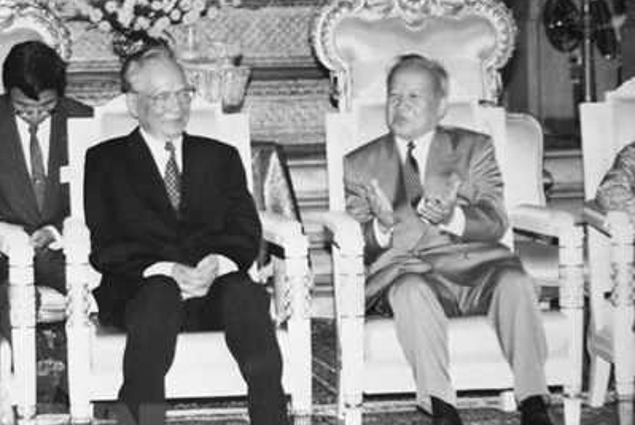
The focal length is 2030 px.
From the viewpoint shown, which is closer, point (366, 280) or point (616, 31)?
point (366, 280)

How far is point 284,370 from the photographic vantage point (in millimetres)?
5869

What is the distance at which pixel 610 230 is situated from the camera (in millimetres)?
6149

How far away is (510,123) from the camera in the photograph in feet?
22.5

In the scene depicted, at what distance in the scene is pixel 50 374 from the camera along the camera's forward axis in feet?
23.4

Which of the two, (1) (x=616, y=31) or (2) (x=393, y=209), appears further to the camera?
(1) (x=616, y=31)

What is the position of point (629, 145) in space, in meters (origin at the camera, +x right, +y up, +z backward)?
(0.98, 0.21, -6.40)

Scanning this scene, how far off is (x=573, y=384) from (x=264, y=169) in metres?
1.43

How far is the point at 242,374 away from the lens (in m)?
5.77

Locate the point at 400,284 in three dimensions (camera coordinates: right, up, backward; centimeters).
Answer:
(24, -21, -590)

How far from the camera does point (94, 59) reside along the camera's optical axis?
30.8 feet

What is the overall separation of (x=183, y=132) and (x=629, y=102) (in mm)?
1493

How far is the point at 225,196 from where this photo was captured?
6.17 m

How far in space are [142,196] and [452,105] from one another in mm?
1180

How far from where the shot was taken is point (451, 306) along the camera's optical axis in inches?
237

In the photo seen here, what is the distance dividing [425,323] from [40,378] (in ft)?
5.85

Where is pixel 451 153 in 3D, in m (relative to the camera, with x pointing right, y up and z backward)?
(0.42, 0.18, -6.32)

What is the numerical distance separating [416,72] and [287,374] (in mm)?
1047

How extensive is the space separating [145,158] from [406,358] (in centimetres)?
101

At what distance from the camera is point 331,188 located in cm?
647
